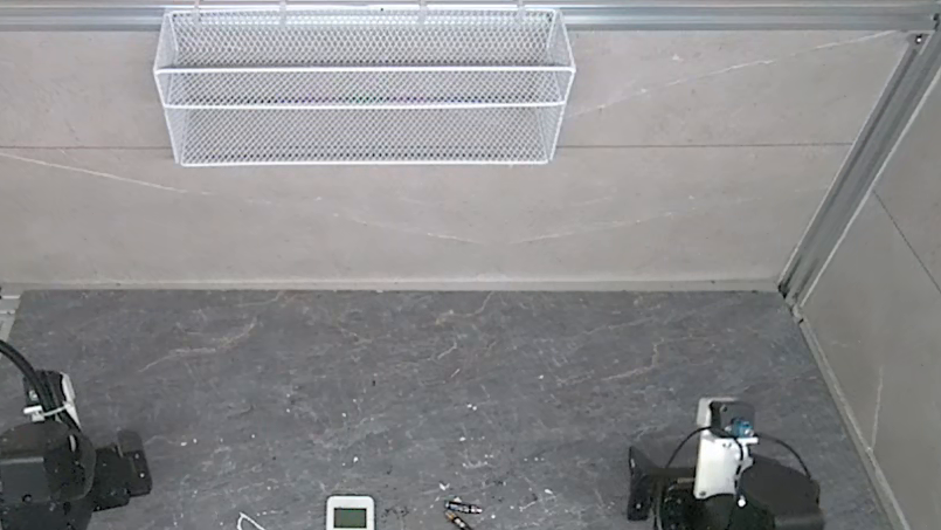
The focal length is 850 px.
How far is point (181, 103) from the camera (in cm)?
89.6
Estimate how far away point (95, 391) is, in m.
1.119
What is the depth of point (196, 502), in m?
1.016
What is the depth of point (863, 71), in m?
1.009
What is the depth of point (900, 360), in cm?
106.2
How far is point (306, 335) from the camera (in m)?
1.179
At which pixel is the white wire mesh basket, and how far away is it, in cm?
(291, 102), 89.6 cm
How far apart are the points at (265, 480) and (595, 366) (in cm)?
46.6
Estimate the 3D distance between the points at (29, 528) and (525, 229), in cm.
78.0
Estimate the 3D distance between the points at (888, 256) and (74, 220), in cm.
106.1
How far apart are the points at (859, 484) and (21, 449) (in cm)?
95.4
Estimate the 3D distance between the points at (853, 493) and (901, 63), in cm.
51.0
